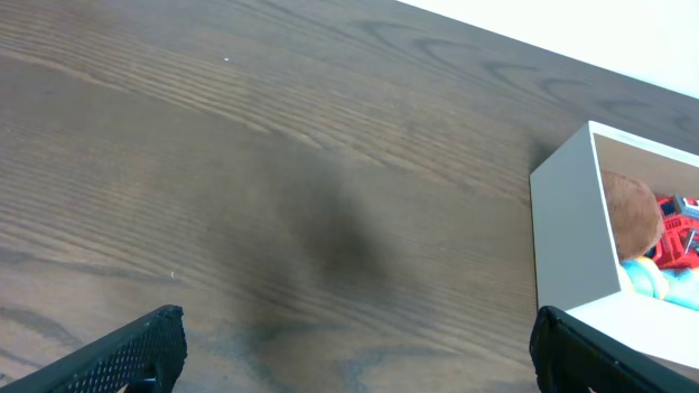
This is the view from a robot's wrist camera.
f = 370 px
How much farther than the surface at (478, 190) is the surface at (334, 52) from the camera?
7.6 cm
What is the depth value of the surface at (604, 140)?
36.7 cm
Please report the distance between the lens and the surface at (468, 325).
33.6 cm
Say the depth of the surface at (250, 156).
38.4 cm
